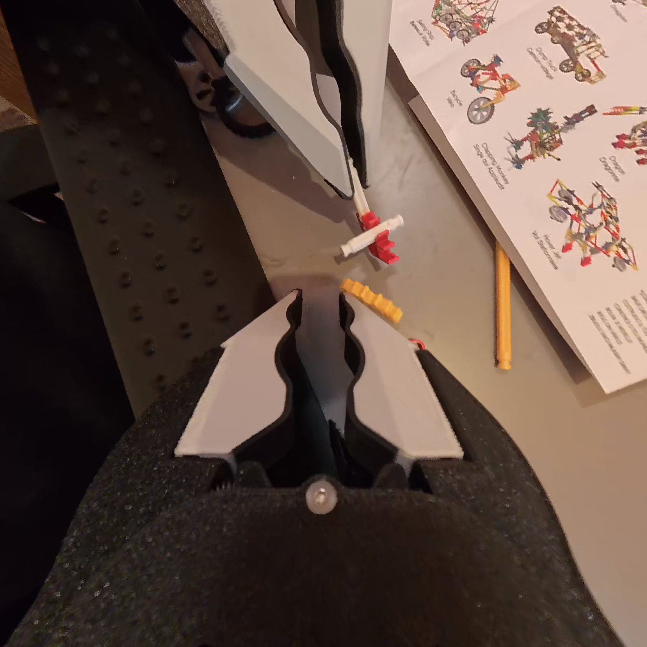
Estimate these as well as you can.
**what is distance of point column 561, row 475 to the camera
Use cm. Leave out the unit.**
13.6

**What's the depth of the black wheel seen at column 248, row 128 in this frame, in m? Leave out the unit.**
0.169

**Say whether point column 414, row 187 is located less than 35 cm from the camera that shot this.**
yes

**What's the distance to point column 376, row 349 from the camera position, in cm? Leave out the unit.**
9.5

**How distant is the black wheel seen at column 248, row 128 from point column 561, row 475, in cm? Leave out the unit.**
26.0

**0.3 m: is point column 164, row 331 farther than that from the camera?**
no

